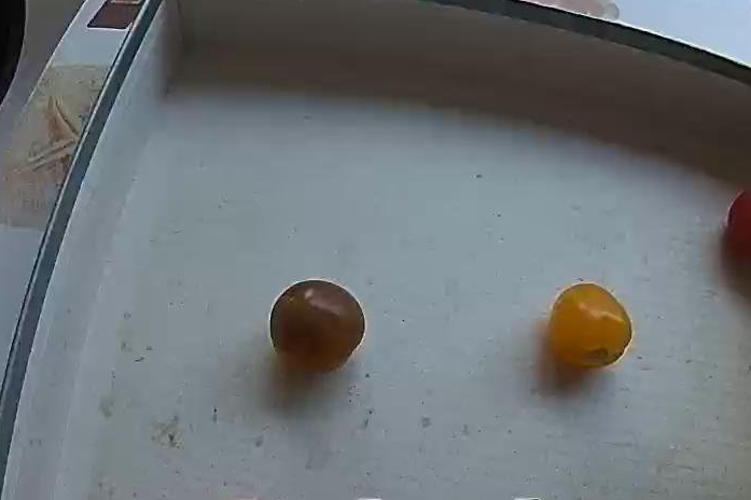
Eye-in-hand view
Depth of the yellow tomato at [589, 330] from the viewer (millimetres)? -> 164 mm
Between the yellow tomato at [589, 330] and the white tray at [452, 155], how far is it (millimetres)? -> 69 mm
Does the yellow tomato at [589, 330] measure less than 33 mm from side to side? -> yes
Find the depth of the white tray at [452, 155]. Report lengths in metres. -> 0.192 m
